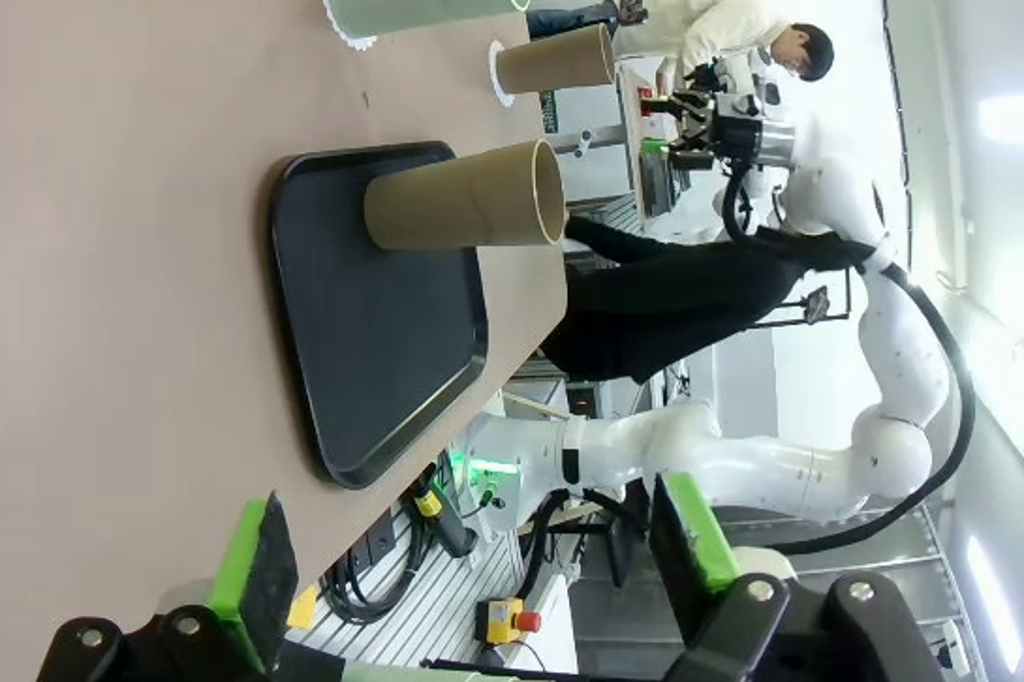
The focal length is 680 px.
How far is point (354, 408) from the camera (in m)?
0.539
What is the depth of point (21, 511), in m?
0.256
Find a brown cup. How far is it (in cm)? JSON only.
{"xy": [500, 198], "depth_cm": 51.8}
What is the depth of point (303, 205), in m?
0.500
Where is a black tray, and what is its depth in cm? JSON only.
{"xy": [384, 324], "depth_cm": 59.4}
